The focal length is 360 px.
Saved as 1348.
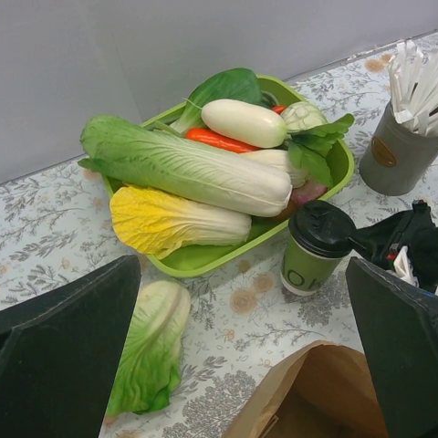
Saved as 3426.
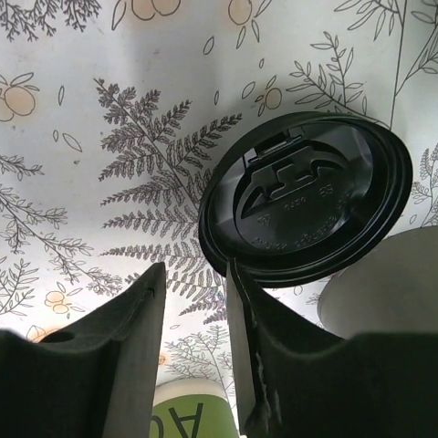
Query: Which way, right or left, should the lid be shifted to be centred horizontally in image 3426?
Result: left
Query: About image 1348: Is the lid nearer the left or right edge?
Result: right
